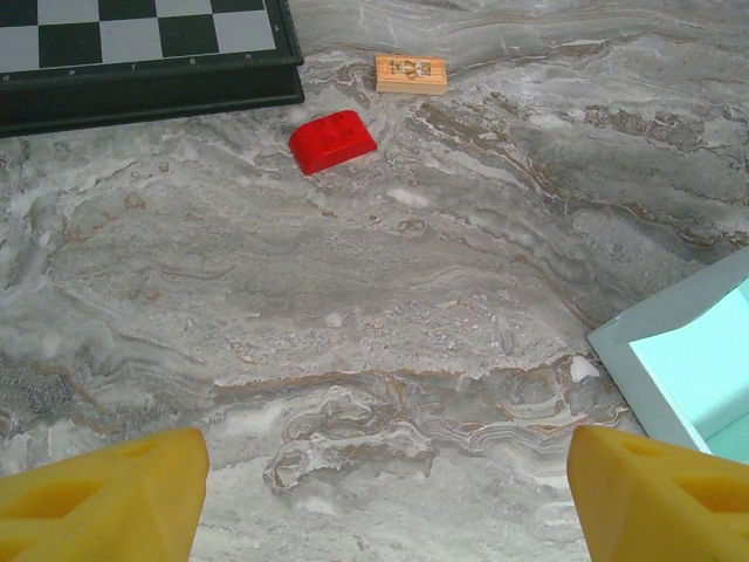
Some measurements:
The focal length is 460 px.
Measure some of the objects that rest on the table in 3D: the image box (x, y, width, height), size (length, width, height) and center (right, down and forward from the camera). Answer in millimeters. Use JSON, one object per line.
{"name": "red toy block", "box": [289, 110, 88, 66], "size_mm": [61, 36, 19], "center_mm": [-33, -106, 357]}

